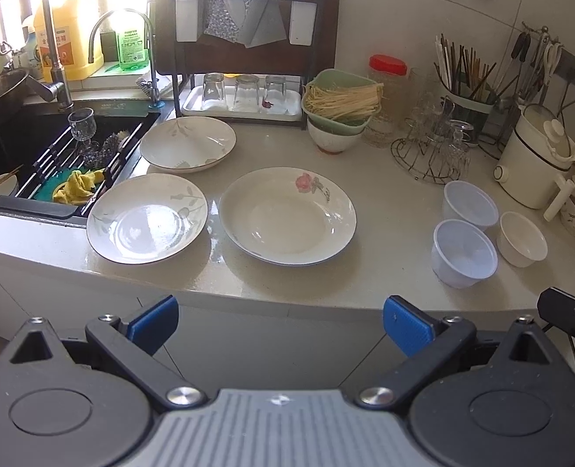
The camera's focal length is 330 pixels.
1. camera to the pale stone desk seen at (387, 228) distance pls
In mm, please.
approx. 526 mm
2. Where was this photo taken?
At a kitchen counter
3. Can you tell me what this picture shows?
Three pale plates and several small bowls or cups sit on a kitchen counter beside a dark sink, with blue-tipped grippers in the foreground.
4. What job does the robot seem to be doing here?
It seems to be sorting or putting away dishes, though nothing is being held yet.
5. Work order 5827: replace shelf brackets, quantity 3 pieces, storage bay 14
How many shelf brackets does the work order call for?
The work order calls for 3 pieces.
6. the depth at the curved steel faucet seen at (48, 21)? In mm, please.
approx. 517 mm
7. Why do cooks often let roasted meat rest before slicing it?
Resting helps the meat keep more of its juices when it is cut.
